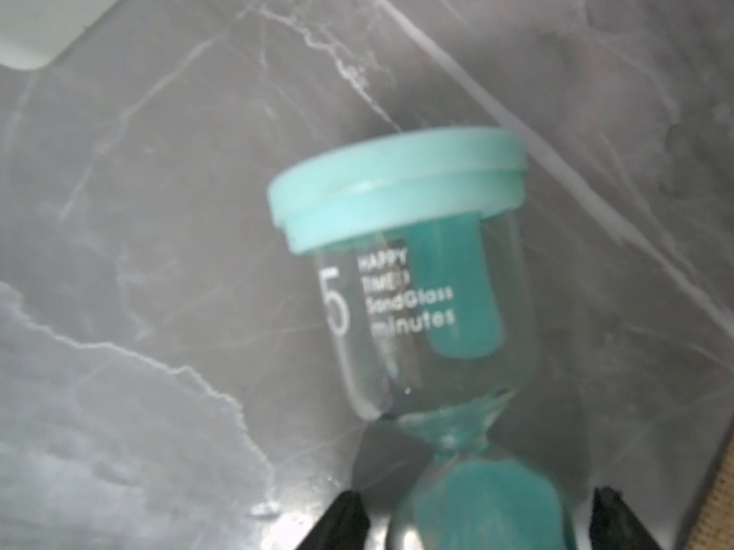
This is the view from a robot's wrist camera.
1. From the camera's point of view, is the point at column 244, row 16 more than 20 centimetres away?
No
2. Given 4 centimetres, is the point at column 349, row 67 nearer the camera than that?
No
3. So is the point at column 452, row 79 further from the camera than 4.6 centimetres, would you say?
Yes
4. What's the depth to the point at column 252, row 470? Tell me briefly.
It's 10.2 centimetres away.
